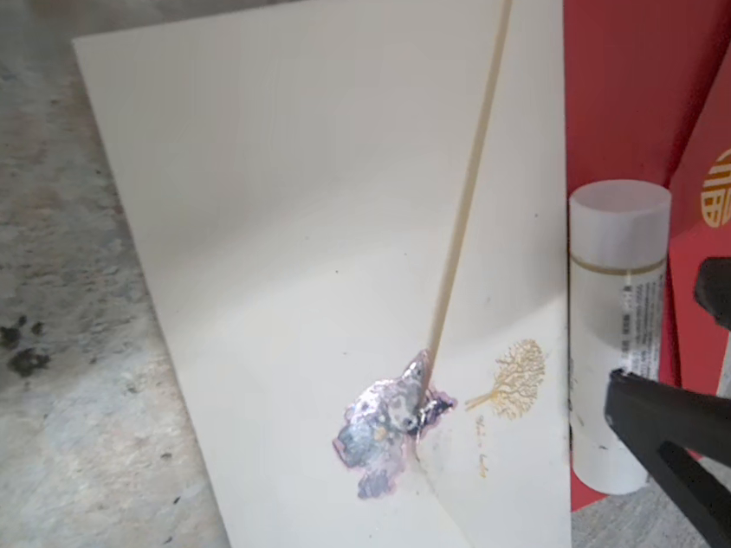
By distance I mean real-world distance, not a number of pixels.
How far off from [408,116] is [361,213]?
0.93 inches

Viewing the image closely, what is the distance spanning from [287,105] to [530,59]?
0.064m

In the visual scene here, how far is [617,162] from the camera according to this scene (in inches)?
6.61

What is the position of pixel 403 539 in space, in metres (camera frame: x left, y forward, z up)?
(-0.011, 0.173, -0.073)

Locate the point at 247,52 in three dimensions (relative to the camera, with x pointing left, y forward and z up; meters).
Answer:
(0.024, 0.114, 0.041)

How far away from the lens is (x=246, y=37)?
11.3cm

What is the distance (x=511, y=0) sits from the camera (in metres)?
0.136

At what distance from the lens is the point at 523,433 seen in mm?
182

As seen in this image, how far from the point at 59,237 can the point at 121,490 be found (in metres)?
0.055

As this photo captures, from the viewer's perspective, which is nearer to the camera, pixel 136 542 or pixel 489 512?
pixel 136 542

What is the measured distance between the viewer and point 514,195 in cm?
15.3

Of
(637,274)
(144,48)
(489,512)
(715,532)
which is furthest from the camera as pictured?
(489,512)

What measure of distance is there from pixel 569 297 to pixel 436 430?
0.053 metres

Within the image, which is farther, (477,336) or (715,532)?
(477,336)

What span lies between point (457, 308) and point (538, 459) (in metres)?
0.066

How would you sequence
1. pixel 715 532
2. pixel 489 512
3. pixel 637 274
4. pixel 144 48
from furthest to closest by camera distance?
pixel 489 512
pixel 637 274
pixel 715 532
pixel 144 48

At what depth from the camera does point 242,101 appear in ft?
0.382

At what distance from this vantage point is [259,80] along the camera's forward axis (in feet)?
0.383

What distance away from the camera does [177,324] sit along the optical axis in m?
0.124

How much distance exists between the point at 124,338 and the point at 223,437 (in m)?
0.033

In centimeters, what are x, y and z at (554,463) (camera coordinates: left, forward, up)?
(-6.3, 19.4, -5.9)

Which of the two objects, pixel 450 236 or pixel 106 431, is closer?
pixel 106 431

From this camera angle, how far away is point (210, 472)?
5.43 inches
